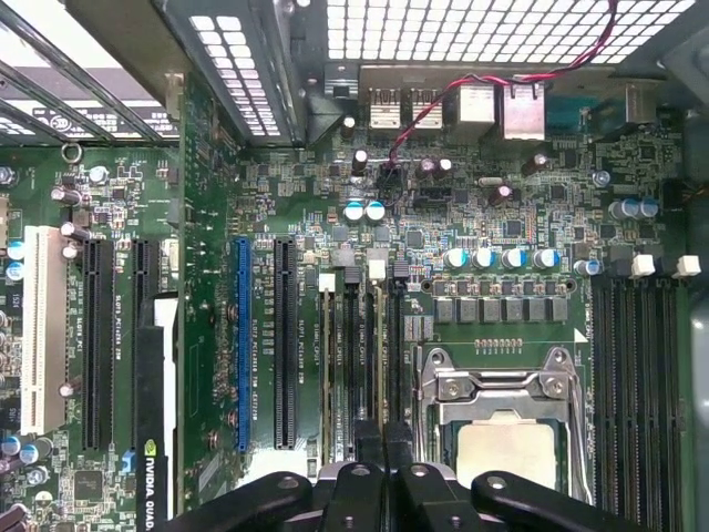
Checking: how far is the surface at (x=53, y=91) from the CPU socket near (x=503, y=438)?
A: 0.217 metres
B: 0.457 metres

A

What's the as-the-crow-flies distance from the surface at (x=278, y=501) to the surface at (x=465, y=348)?
A: 0.065 metres
B: 0.093 metres
C: 0.131 metres
D: 0.187 metres

C

Please report the distance between the lens and the surface at (x=53, y=91).
A: 0.247 metres
B: 0.421 metres
C: 0.717 metres
D: 0.145 metres

D

Checking: how far is the surface at (x=302, y=341) from the surface at (x=194, y=374)?
A: 0.068 metres
B: 0.032 metres

A

